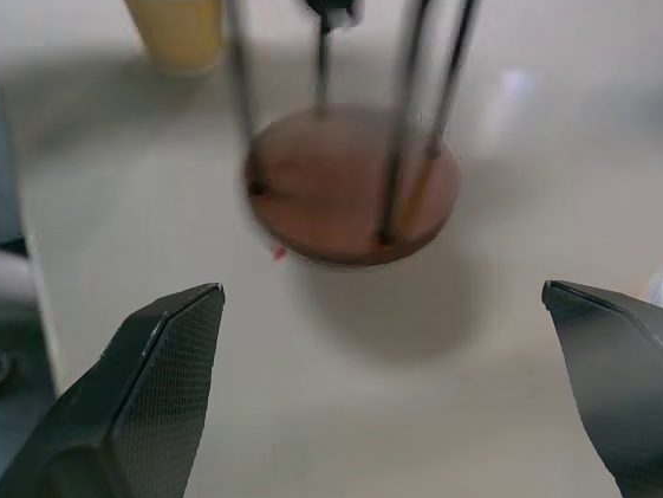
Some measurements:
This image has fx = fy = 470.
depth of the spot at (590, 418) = 82 millimetres.
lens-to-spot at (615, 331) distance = 77 millimetres.
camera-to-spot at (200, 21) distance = 301 millimetres.
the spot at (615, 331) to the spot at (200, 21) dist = 306 millimetres.
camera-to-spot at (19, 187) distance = 290 millimetres.
